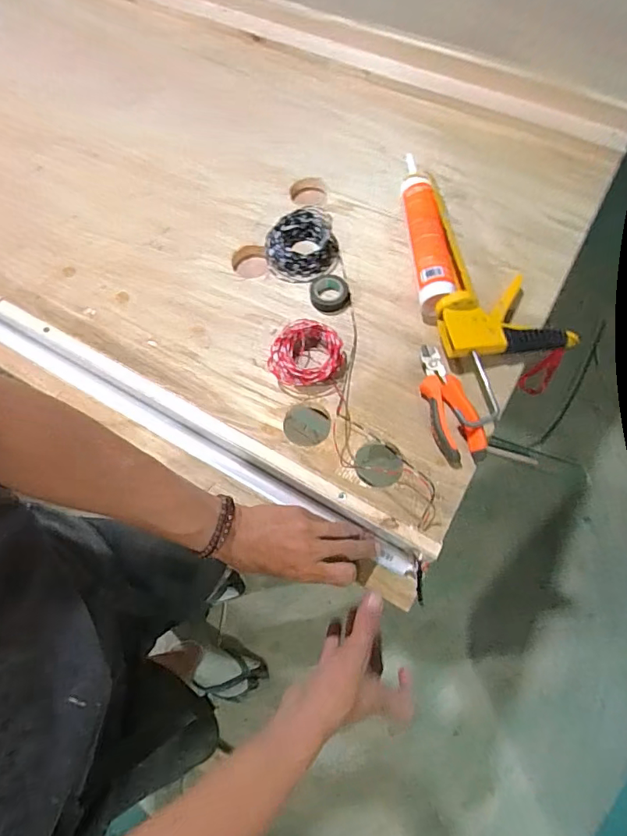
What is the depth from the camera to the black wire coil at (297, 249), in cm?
65.5
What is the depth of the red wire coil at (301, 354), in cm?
58.8
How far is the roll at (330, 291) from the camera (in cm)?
63.5
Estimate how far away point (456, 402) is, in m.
0.548
